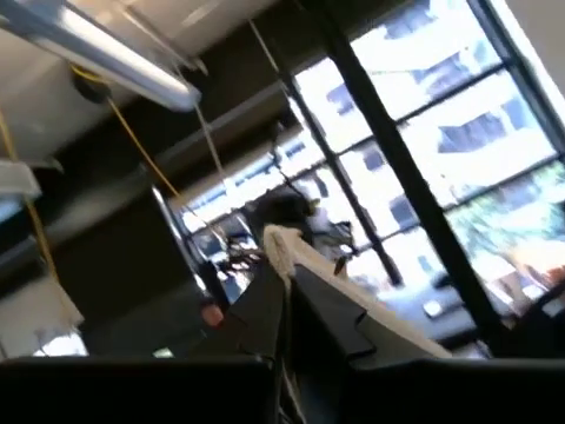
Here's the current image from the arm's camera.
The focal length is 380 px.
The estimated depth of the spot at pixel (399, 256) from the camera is 2.75 m.
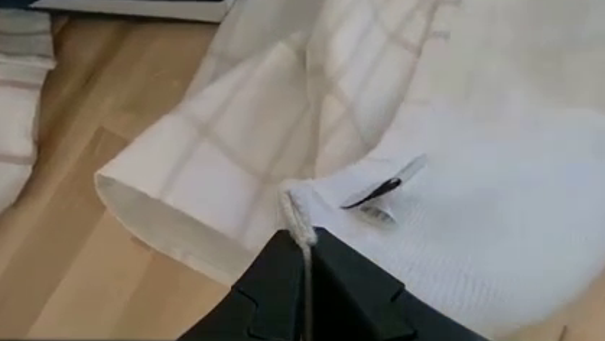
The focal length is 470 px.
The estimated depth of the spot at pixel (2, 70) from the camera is 0.31 m.
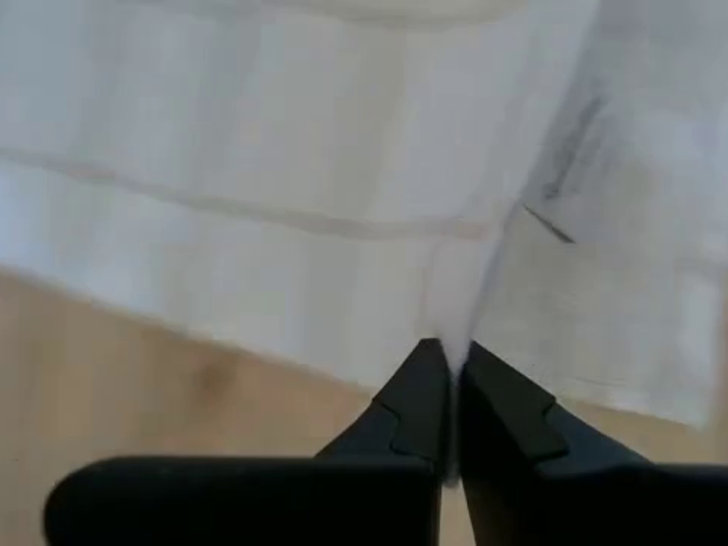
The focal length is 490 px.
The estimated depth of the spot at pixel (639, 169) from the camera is 0.17 m.
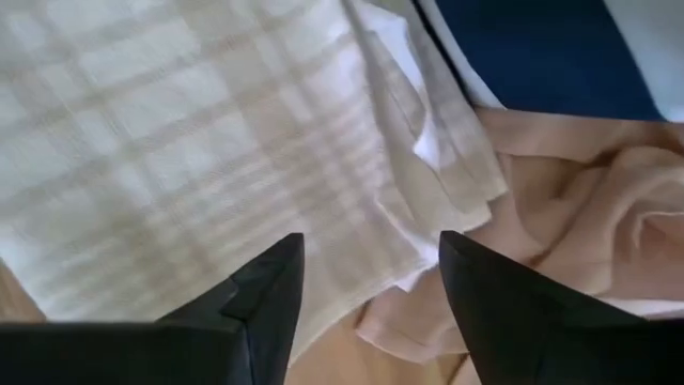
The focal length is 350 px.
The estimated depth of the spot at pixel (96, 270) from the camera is 0.14 m.
